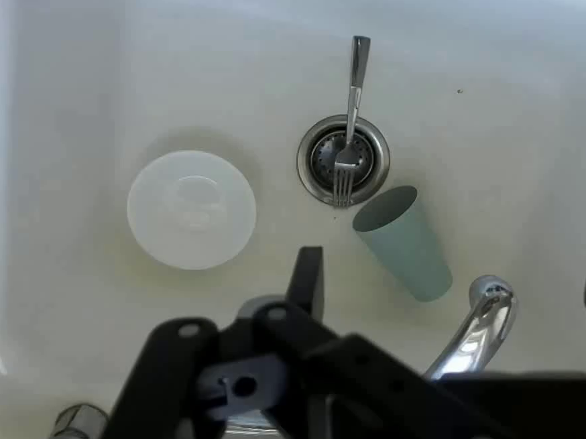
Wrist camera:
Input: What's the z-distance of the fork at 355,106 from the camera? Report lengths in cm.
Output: The depth is 57.6 centimeters.
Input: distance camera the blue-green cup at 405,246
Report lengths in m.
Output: Depth: 0.572 meters.
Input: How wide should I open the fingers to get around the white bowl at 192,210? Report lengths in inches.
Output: 5.6 inches wide.
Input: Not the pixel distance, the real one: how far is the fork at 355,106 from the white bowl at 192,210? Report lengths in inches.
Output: ~8.8 inches
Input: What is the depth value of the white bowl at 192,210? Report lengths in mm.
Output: Looks like 564 millimeters.
